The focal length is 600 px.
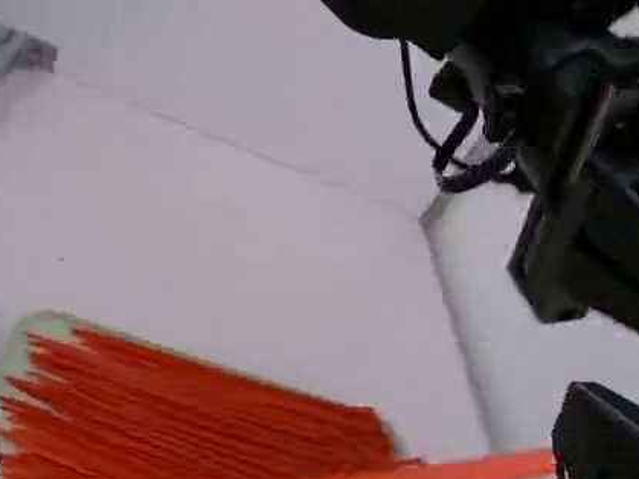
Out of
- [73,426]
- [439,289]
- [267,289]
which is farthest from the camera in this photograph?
[439,289]

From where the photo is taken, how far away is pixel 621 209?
17.5cm

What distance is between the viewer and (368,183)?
0.953 meters

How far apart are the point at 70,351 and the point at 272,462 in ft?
0.638

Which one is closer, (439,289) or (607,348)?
(607,348)

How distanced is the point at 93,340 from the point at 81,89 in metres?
0.441

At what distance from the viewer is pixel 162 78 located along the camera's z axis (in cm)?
82.3

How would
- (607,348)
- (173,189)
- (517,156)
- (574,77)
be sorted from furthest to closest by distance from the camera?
(173,189)
(607,348)
(517,156)
(574,77)

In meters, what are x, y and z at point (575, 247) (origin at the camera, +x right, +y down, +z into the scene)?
(0.081, 0.002, 0.196)

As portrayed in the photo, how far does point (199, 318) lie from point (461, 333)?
0.393 metres

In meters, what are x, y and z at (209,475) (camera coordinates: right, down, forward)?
(-0.087, 0.185, 0.477)

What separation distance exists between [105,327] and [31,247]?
4.46 inches

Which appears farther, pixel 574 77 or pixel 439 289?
pixel 439 289

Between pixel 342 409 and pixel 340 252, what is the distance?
0.269 meters

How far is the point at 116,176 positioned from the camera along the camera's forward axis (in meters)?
0.706

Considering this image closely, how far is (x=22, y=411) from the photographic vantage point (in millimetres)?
442

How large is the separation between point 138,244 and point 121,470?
259 mm

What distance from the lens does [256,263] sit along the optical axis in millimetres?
715

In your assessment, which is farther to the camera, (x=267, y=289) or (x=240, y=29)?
(x=240, y=29)

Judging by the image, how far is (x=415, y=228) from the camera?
3.211 ft

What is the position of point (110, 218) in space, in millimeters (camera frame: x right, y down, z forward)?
(-231, -23, 646)

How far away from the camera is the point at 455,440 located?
66.1 cm

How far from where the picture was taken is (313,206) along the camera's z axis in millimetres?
874
